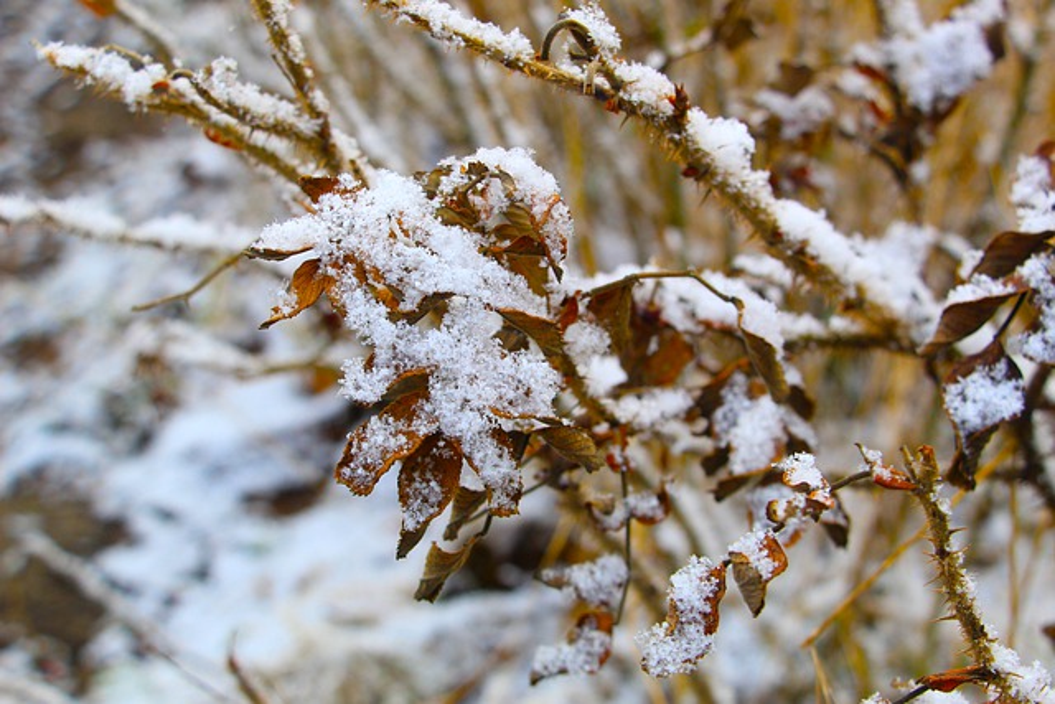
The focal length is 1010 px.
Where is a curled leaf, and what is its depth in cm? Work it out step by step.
Pixel: (979, 406)
Edges: (956, 485), (998, 342)
Span in the image = sqrt((998 - 956)^2 + (485 - 342)^2) = 149 px
Actual span ≈ 3.2 cm
Depth = focal length * actual span / span in the image = 1010 * 3.2 / 149 = 21.7 cm
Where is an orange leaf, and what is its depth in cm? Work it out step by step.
Pixel: (426, 488)
Edges: (401, 558), (442, 439)
Span in the image = sqrt((442 - 401)^2 + (558 - 439)^2) = 126 px
Actual span ≈ 2.3 cm
Depth = focal length * actual span / span in the image = 1010 * 2.3 / 126 = 18.4 cm
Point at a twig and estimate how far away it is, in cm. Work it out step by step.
Pixel: (192, 289)
Edges: (134, 312), (244, 254)
Span in the image = sqrt((244 - 134)^2 + (312 - 254)^2) = 124 px
Actual span ≈ 2.8 cm
Depth = focal length * actual span / span in the image = 1010 * 2.8 / 124 = 22.8 cm
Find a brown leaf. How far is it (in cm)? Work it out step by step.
Pixel: (979, 434)
Edges: (960, 487), (994, 340)
Span in the image = sqrt((994 - 960)^2 + (487 - 340)^2) = 151 px
Actual span ≈ 3.3 cm
Depth = focal length * actual span / span in the image = 1010 * 3.3 / 151 = 22.1 cm
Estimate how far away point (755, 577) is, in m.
0.188
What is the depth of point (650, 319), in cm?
24.3
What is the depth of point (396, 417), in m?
0.185
